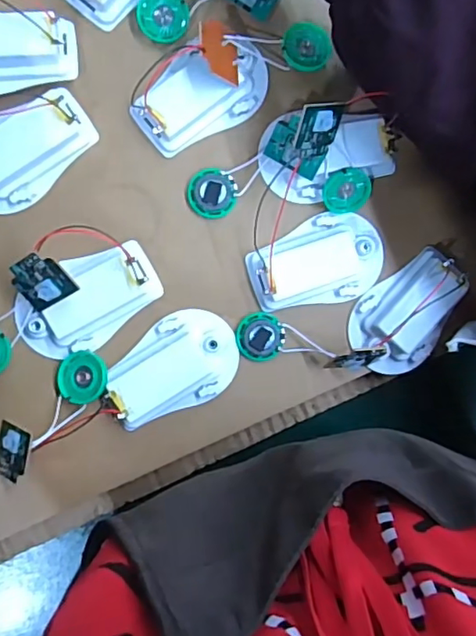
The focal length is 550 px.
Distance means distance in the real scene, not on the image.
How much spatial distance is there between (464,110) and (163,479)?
272 millimetres

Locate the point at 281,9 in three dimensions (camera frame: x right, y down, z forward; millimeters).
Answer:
(26, -183, 314)

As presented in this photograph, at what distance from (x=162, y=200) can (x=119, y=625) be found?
21.0 cm

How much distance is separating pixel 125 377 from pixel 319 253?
0.426 ft

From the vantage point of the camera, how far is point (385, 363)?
0.332 metres

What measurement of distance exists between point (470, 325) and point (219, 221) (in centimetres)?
16.1

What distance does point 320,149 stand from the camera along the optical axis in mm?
288

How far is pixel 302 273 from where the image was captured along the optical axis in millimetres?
317

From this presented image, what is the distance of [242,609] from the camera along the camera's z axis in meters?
0.218

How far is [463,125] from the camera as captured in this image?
0.238 metres

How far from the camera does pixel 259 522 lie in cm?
25.6

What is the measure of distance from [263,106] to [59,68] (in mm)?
114

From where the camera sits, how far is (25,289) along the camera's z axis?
299 mm

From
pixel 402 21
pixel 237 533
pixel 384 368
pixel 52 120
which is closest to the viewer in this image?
pixel 402 21

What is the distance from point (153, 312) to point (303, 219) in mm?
104

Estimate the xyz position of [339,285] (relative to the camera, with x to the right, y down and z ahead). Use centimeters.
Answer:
(6.1, -2.0, 32.6)

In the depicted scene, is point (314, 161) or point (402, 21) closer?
point (402, 21)

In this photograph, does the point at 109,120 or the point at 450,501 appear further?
the point at 109,120

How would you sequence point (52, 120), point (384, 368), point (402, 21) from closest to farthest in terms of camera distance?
point (402, 21), point (52, 120), point (384, 368)

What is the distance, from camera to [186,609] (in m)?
0.215

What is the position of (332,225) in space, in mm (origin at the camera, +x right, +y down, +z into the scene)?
(56, -55, 322)

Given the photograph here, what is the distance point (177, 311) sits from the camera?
1.066 ft

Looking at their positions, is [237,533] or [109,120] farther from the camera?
[109,120]
